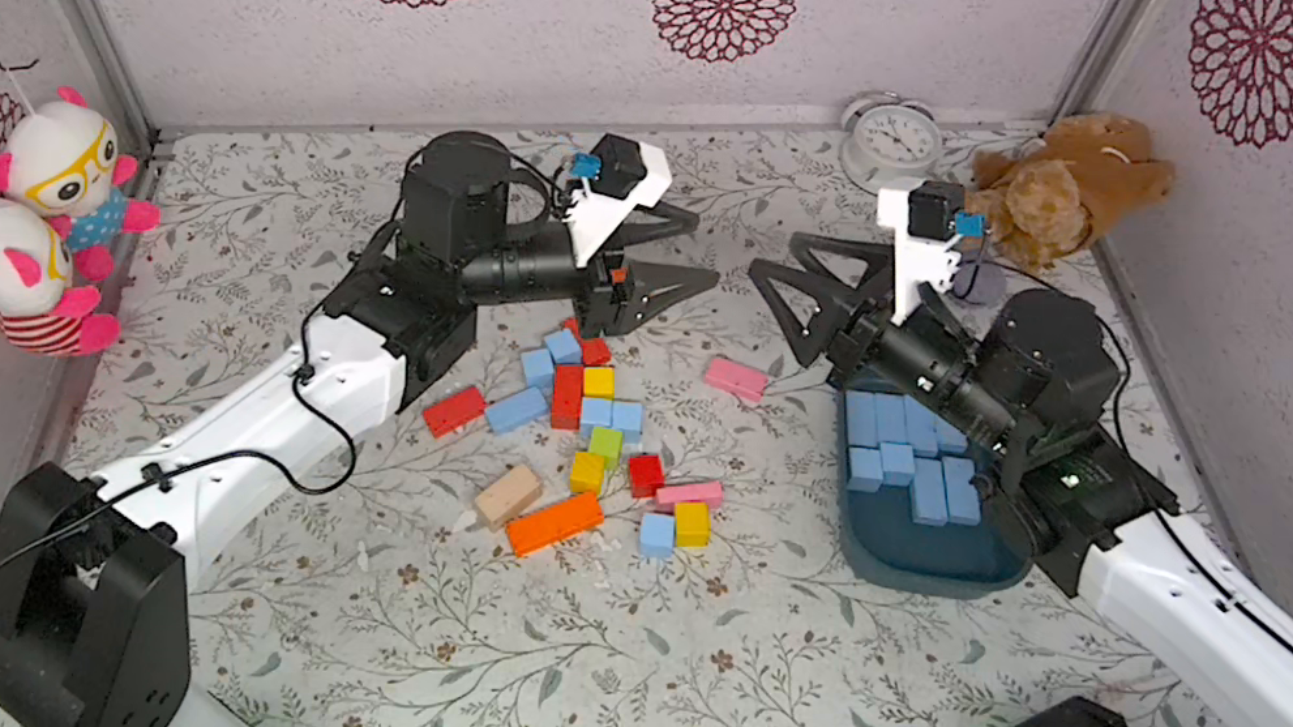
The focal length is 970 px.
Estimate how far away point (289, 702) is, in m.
0.815
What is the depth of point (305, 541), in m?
0.907
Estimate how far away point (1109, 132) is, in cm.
111.1
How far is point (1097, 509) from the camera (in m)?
0.555
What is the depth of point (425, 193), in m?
0.593
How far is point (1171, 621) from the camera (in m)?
0.508
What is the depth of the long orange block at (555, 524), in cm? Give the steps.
Physical size ≈ 9.1 cm
Edges: (510, 542), (600, 507)
Size in pixels = √((600 − 510)² + (542 − 507)²) = 97 px
Depth = focal length × physical size ÷ size in pixels = 970 × 9.1 ÷ 97 = 91.0 cm
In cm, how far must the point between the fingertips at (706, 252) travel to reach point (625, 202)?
11.3
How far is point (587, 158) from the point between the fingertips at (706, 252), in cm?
14.8
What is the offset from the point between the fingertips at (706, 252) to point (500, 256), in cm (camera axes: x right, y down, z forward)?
-14.8, 0.1, -5.6
